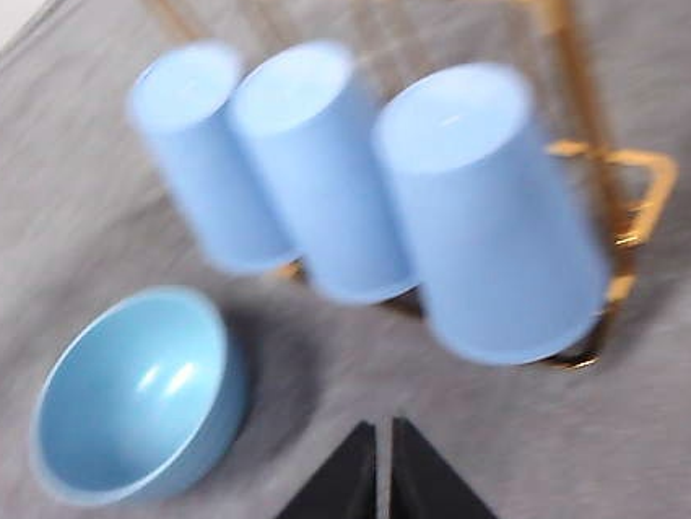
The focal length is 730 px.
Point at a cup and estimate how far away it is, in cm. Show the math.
Pixel: (506, 254)
Edge pixels: (451, 69), (538, 359)
Size in the image = √((538 - 451)² + (359 - 69)²) = 303 px
Actual size ≈ 12.4 cm
Depth = focal length · actual size / size in the image = 730 · 12.4 / 303 = 29.9 cm
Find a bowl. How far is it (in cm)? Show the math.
Pixel: (142, 405)
Edge pixels: (35, 408), (245, 382)
Size in the image = √((245 - 35)² + (408 - 382)²) = 212 px
Actual size ≈ 11.8 cm
Depth = focal length · actual size / size in the image = 730 · 11.8 / 212 = 40.6 cm
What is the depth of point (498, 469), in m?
0.335
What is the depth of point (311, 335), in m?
0.424
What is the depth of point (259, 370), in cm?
42.7
